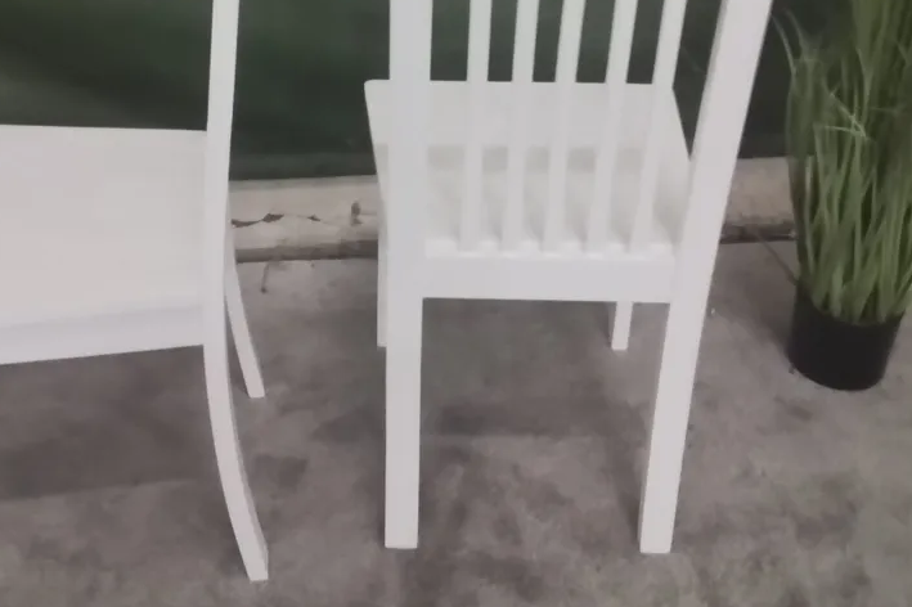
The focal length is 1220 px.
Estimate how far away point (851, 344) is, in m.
1.685
